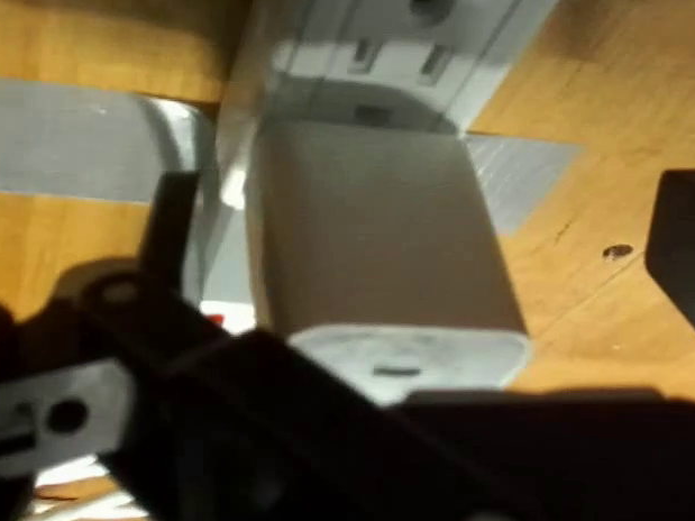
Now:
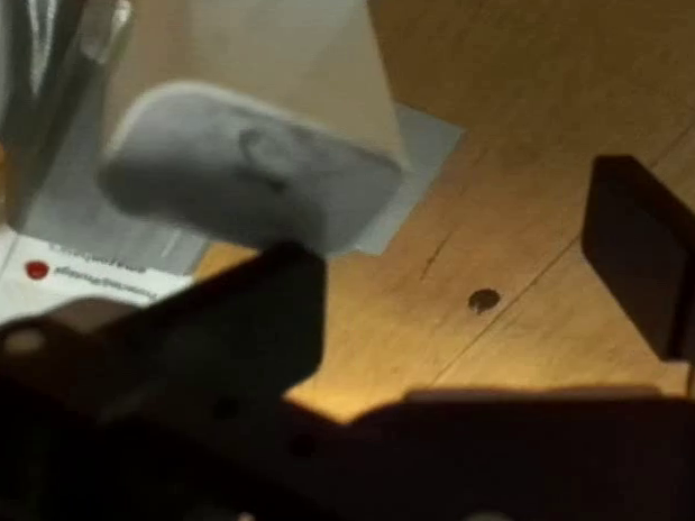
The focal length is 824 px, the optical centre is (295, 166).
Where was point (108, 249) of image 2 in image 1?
hidden
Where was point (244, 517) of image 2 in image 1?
on the gripper
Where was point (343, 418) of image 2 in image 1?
on the gripper
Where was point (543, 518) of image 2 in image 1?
on the gripper
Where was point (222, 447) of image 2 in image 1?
on the gripper
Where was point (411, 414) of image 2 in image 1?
on the gripper
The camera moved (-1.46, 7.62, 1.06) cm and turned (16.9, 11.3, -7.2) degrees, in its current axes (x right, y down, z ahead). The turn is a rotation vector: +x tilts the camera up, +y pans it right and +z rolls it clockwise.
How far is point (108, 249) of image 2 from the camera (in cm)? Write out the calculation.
In image 1: hidden, so can't triangulate
Estimated depth ≈ 18.0 cm
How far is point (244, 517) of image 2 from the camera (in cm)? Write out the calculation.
In image 1: it moves with the camera, so can't triangulate
Estimated depth ≈ 8.0 cm
